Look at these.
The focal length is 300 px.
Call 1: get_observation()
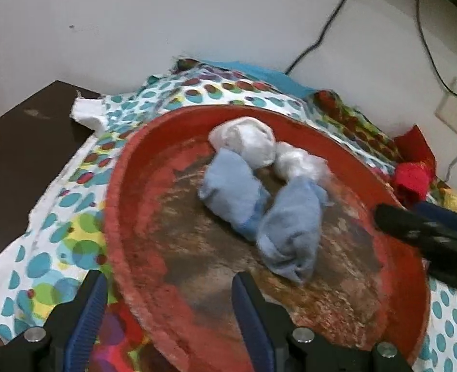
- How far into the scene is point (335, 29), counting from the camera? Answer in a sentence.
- The z-distance from the camera to point (335, 29) is 0.423 metres.
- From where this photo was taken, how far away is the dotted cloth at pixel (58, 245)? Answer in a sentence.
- From where the picture was taken, the dotted cloth at pixel (58, 245) is about 0.196 metres away.
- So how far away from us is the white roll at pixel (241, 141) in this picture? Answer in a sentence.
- The distance from the camera to the white roll at pixel (241, 141) is 0.267 metres.
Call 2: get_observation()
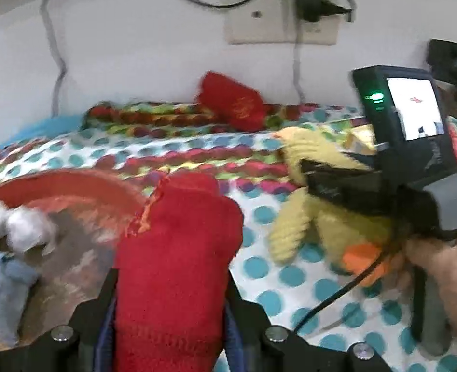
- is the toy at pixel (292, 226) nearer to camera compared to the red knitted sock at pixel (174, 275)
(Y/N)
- N
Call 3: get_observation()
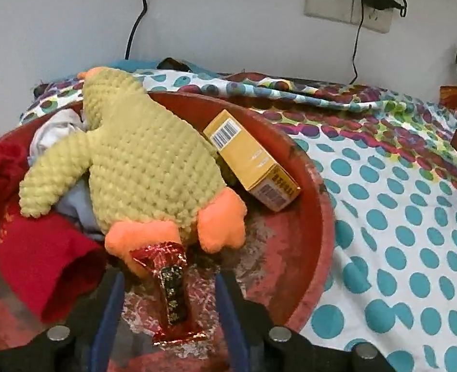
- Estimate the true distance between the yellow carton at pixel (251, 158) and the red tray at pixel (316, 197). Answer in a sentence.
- Measured in 3D, the distance from the yellow carton at pixel (251, 158) to the red tray at pixel (316, 197) is 0.058 metres.
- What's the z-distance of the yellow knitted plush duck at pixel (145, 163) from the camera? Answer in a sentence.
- Measured from the camera, the yellow knitted plush duck at pixel (145, 163) is 0.179 metres away.
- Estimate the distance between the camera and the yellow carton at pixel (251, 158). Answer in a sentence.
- The yellow carton at pixel (251, 158) is at a depth of 0.229 metres.
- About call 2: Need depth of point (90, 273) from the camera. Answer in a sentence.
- Judging by eye, point (90, 273) is 0.251 metres from the camera.
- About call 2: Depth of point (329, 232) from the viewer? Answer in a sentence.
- From the lens, point (329, 232) is about 0.251 metres away.
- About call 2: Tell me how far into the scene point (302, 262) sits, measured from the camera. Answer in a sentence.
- Along the camera's viewing axis, point (302, 262) is 0.266 metres out.
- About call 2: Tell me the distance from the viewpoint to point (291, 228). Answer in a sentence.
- The image puts point (291, 228) at a depth of 0.263 metres.
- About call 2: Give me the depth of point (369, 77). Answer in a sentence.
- Measured from the camera, point (369, 77) is 0.178 metres away.
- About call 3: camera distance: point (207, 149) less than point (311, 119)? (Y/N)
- Y
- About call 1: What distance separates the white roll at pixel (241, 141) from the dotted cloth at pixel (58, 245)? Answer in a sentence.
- The distance separating the white roll at pixel (241, 141) and the dotted cloth at pixel (58, 245) is roughly 0.179 metres.
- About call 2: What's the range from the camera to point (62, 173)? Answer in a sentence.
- The camera is separated from point (62, 173) by 0.311 metres.
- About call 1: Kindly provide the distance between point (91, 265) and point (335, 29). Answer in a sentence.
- From point (91, 265) to point (335, 29) it is 0.482 metres.
